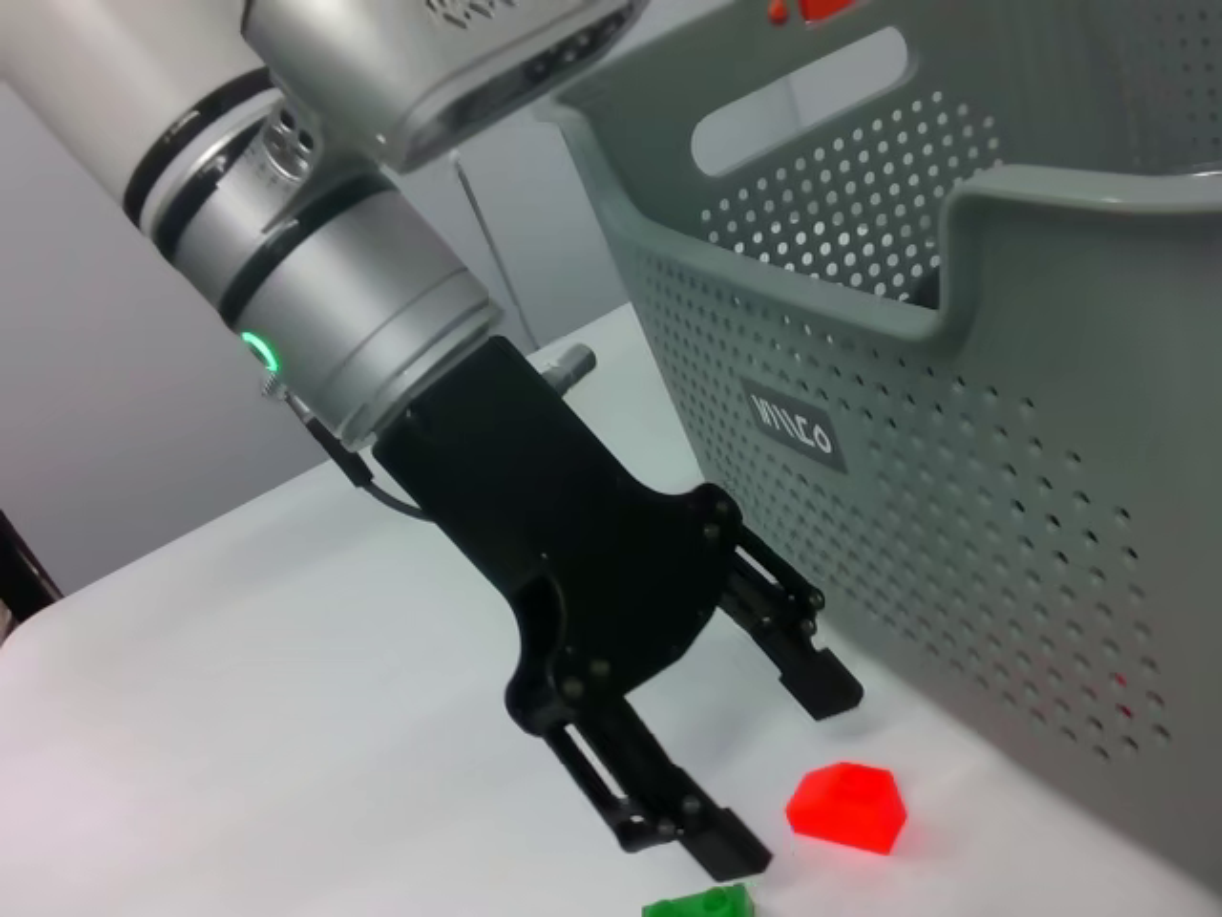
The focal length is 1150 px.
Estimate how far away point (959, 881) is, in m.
0.32
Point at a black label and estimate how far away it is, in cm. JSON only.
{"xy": [791, 421], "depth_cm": 34.7}
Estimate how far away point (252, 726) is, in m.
0.51
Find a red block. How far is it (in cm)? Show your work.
Position in the image: (846, 803)
Edges: (797, 791), (906, 817)
Apparent size = sqrt((906 - 797)^2 + (817 - 791)^2) = 112 px
Actual size: about 3.2 cm
Distance = focal length * actual size / apparent size = 1150 * 3.2 / 112 = 32.9 cm
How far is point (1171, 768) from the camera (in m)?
0.27
